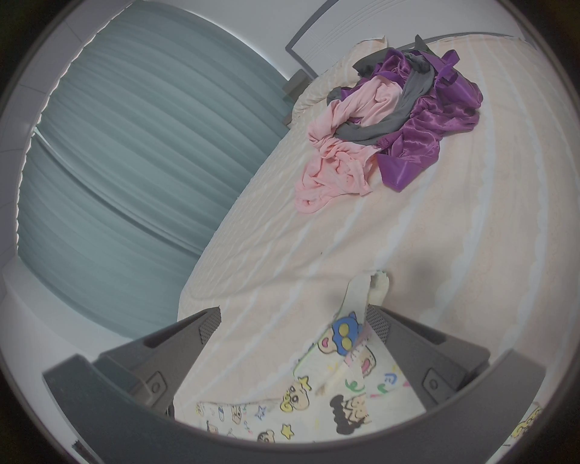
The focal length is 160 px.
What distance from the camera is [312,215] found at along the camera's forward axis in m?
0.295

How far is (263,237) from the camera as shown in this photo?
15.79 inches

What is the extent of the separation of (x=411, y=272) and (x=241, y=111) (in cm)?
148.6

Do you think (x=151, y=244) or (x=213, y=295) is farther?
(x=151, y=244)

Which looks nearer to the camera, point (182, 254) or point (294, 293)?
point (294, 293)

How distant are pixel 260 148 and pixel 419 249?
137.4 centimetres

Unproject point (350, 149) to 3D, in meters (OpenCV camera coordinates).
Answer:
(0.116, -0.156, 0.264)

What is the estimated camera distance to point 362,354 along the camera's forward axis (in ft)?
0.380

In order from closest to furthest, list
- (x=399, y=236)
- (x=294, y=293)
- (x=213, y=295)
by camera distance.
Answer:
(x=399, y=236) < (x=294, y=293) < (x=213, y=295)

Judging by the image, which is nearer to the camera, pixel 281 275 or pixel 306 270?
pixel 306 270

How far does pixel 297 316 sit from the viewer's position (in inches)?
8.03

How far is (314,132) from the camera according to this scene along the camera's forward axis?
0.303 m

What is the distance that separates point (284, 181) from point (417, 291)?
1.519ft

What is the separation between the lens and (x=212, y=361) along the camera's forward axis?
0.964 ft

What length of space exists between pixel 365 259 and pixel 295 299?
11.8 cm

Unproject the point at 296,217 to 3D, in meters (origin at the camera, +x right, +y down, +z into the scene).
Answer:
(0.016, -0.030, 0.334)

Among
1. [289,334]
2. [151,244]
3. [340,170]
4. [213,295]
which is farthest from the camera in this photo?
[151,244]

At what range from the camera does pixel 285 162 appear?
588 millimetres

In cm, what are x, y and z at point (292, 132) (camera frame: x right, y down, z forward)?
(1.7, -56.9, 80.7)

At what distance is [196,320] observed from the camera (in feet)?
0.211

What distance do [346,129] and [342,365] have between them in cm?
37.0

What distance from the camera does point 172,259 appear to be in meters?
1.190

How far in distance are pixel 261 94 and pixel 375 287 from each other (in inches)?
64.40
